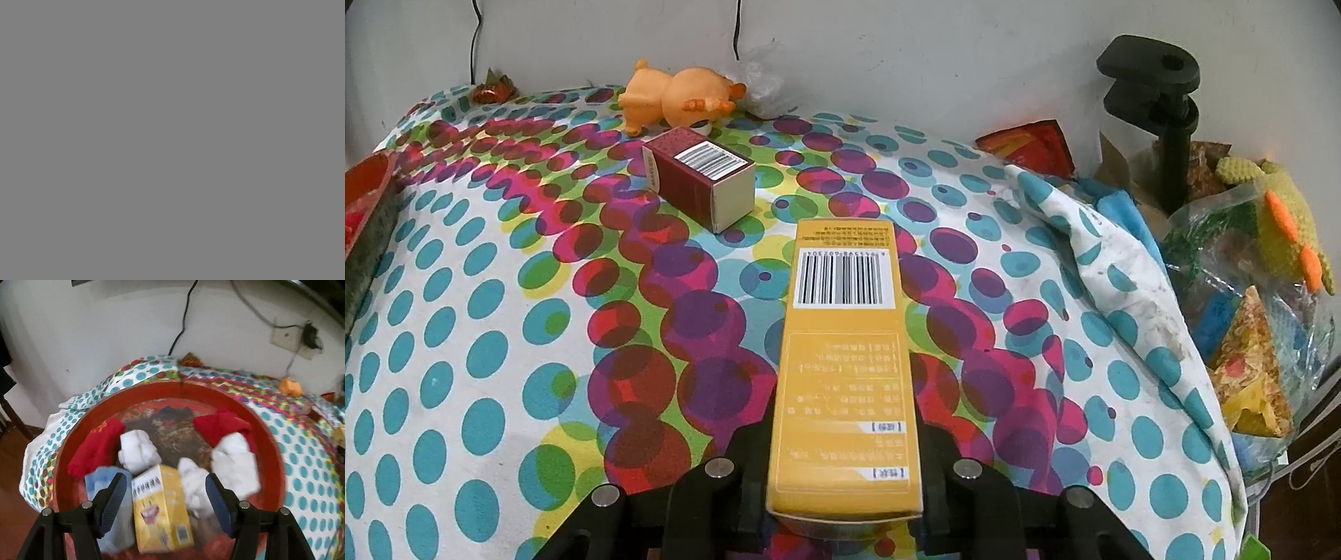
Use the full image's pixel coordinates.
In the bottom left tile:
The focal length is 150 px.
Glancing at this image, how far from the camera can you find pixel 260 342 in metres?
0.33

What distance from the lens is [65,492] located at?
0.15 m

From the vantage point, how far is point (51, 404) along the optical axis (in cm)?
68.0

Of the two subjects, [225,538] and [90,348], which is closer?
[225,538]

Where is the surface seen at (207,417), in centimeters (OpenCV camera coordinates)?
(5.4, -0.4, 23.0)

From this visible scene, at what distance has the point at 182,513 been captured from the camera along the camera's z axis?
122 mm

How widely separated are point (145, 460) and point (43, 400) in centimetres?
91.8

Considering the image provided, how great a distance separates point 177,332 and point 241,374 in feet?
0.70

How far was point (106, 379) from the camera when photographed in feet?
1.59

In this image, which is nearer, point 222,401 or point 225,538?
point 225,538

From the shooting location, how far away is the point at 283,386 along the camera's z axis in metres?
0.32

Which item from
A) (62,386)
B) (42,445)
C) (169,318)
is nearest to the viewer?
(169,318)

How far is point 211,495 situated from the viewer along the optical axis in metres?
0.10

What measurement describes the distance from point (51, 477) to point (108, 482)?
296 mm

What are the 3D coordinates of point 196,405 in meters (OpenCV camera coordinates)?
(0.046, -0.028, 0.286)

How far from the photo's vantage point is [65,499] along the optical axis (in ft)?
0.46

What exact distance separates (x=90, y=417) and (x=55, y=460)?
0.22 m
